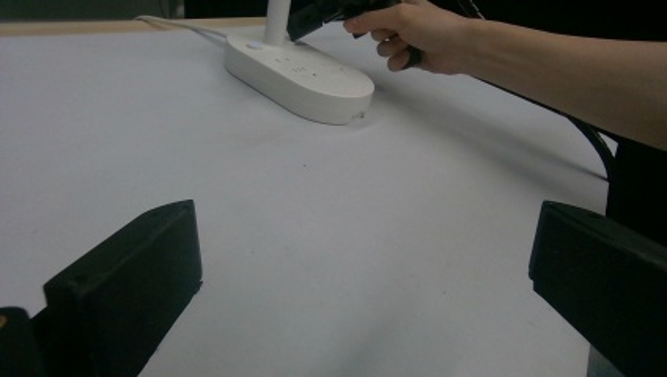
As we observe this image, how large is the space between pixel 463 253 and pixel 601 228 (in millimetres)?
165

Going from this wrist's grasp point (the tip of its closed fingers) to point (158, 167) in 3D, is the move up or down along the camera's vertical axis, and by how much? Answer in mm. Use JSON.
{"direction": "up", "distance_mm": 22}

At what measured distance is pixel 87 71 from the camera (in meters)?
0.294

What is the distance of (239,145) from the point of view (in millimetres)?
266

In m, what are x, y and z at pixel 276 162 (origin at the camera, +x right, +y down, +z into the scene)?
(-0.044, -0.020, 0.260)

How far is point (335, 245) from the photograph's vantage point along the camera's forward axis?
0.211 m

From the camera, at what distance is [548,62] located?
0.307 meters

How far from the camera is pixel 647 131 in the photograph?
0.958 feet

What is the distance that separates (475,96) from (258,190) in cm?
38.7

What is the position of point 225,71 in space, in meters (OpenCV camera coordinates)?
(-0.113, -0.124, 0.358)

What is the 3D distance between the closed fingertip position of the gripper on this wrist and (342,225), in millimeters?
114

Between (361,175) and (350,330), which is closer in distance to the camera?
(350,330)

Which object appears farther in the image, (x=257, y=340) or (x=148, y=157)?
(x=148, y=157)

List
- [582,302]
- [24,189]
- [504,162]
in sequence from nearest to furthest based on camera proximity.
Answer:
[582,302], [24,189], [504,162]

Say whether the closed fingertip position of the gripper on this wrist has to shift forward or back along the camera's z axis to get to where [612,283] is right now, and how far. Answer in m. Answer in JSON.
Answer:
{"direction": "back", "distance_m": 0.044}

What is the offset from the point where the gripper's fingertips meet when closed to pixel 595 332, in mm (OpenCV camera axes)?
(48, 24, -39)

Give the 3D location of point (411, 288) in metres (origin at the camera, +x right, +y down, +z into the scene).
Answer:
(0.045, 0.058, 0.200)

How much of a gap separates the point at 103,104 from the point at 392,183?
236 millimetres

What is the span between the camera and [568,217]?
79 millimetres

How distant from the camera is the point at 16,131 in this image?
21.9cm

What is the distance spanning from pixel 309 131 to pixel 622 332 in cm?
26.5

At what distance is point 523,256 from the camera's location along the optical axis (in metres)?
0.246

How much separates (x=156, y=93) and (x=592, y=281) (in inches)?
12.67

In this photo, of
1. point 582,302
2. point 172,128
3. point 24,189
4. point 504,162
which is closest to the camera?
point 582,302

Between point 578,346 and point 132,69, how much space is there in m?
0.403

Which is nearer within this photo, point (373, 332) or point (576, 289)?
point (576, 289)

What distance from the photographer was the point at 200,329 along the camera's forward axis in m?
0.153
